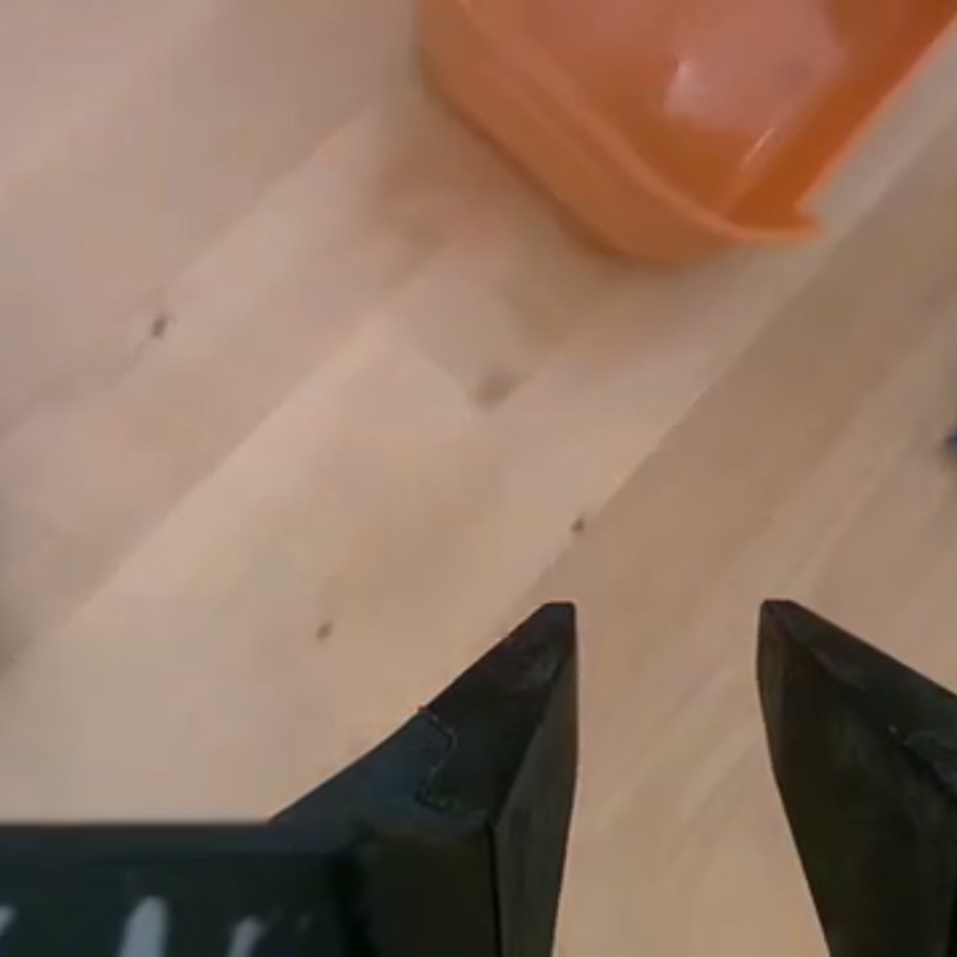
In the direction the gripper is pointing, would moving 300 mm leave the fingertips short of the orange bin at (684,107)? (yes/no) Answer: No.
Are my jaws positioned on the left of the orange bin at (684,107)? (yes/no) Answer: Yes.
